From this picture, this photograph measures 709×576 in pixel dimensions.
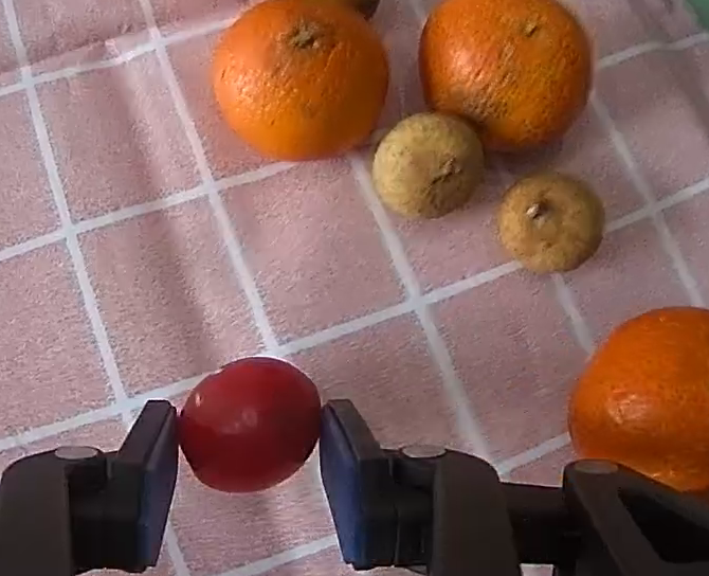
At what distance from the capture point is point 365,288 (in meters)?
0.20

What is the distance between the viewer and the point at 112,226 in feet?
0.63

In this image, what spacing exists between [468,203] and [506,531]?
131 millimetres

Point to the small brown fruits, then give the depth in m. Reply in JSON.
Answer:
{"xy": [429, 164], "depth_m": 0.185}

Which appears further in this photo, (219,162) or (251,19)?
(219,162)

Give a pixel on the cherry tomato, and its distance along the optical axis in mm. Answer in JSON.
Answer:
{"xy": [251, 424], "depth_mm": 148}

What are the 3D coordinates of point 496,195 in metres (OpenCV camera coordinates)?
(0.039, -0.025, 0.211)

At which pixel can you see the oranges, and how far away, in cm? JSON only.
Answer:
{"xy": [302, 77], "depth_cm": 17.7}

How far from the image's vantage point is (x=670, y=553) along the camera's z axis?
0.290ft

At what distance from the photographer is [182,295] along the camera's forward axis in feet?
0.62

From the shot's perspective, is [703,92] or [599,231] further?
[703,92]

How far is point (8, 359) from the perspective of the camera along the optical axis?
179 mm

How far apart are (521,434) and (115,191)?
0.12 metres

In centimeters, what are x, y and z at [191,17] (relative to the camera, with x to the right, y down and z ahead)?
(-4.6, -7.7, 21.3)

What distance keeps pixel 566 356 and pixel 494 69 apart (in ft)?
0.25

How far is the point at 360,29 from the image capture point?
185mm

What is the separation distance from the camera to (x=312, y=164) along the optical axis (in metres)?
0.20

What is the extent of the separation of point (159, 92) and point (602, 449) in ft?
0.47

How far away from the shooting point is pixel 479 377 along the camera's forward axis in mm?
195

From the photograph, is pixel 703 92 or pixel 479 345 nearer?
pixel 479 345
